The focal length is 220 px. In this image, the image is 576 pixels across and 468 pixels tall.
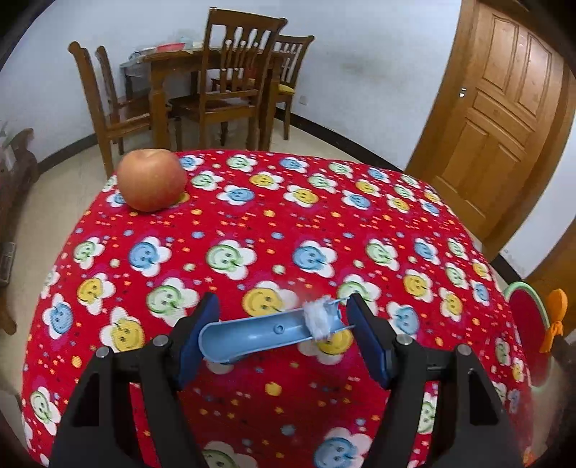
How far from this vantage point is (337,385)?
0.395 ft

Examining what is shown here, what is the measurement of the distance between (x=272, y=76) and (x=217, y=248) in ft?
4.274

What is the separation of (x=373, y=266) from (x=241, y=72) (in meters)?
1.133

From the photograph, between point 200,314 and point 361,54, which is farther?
point 361,54

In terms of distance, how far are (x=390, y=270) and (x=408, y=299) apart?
1.34 inches

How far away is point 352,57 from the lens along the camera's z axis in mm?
1247

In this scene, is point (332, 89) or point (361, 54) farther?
point (332, 89)

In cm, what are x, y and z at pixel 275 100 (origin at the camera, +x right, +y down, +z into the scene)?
(-6.5, -86.6, 119.9)

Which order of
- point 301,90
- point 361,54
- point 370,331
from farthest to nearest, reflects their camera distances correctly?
point 301,90 → point 361,54 → point 370,331

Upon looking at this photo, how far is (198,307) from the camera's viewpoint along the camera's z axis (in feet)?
0.321

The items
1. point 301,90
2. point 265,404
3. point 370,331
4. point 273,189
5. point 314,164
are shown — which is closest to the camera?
point 370,331

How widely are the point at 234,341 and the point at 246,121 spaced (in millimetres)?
2175

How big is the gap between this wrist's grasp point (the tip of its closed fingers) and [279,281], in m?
0.041

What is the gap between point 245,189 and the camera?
247 mm

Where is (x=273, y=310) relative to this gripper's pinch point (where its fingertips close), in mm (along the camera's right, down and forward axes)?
(-8, 17, 23)

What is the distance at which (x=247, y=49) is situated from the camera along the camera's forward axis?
0.744 metres

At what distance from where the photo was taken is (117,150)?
1.340 m

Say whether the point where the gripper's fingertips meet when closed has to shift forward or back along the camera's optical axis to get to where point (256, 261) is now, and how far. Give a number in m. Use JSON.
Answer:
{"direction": "forward", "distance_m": 0.051}

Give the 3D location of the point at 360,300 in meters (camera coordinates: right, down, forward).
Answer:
(0.038, 0.031, 0.104)

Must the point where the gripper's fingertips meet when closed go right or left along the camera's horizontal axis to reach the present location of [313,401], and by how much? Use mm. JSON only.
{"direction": "right", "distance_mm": 18}

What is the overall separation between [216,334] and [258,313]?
62mm

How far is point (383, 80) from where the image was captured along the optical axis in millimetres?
1201

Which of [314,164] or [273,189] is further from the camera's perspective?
[314,164]

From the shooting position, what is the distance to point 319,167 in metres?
0.308

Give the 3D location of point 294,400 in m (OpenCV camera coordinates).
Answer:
(0.005, 0.101, 0.111)

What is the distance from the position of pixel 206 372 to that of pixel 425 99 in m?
1.718

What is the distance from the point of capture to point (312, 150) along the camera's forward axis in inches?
65.99
